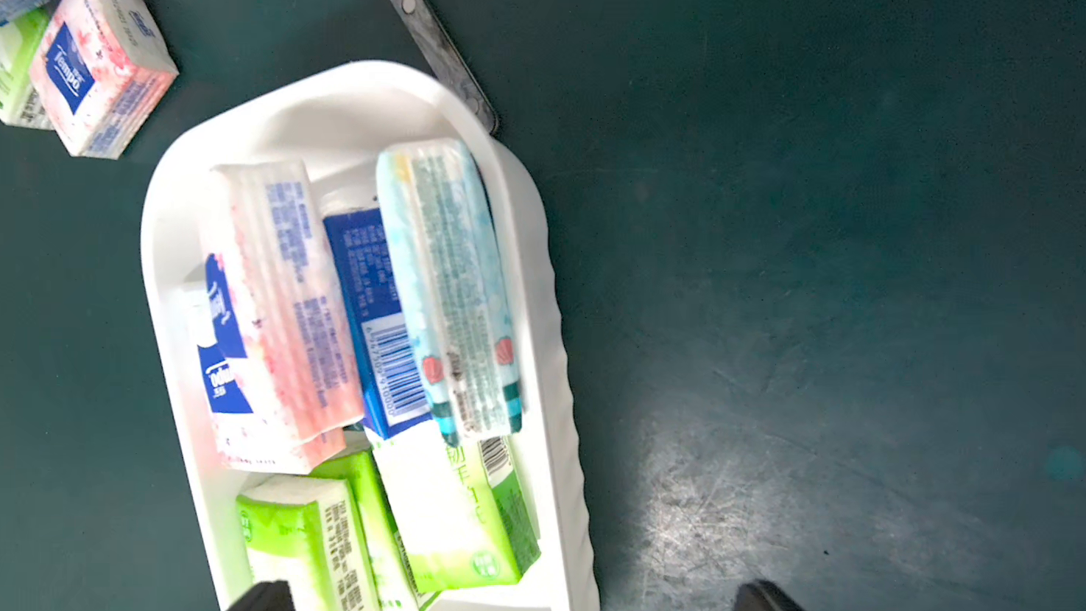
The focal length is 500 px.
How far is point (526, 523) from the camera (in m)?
0.21
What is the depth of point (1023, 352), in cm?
15.0
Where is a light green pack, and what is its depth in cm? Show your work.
Location: (454, 487)
Endpoints: (433, 425), (481, 586)
Apparent size = √((481 − 433)² + (586 − 425)²) = 168 px
Real size ≈ 6.6 cm
Depth = focal length × real size ÷ apparent size = 500 × 6.6 ÷ 168 = 19.6 cm
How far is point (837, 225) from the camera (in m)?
0.16
